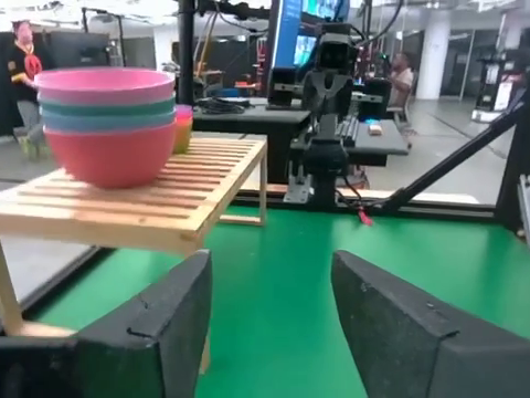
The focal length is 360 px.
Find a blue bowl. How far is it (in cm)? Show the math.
Position in the image: (59, 122)
Endpoints: (42, 119), (172, 121)
Span in pixels = sqrt((172 - 42)^2 + (121 - 119)^2) = 130 px
True span: about 12.9 cm
Distance = focal length * true span / span in pixels = 360 * 12.9 / 130 = 35.7 cm
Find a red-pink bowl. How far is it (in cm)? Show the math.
Position in the image: (113, 160)
Endpoints: (56, 159), (170, 154)
Span in pixels = sqrt((170 - 56)^2 + (159 - 154)^2) = 114 px
True span: about 12.0 cm
Distance = focal length * true span / span in pixels = 360 * 12.0 / 114 = 37.9 cm
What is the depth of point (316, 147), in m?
0.731
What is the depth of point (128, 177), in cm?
38.9
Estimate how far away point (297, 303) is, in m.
0.488
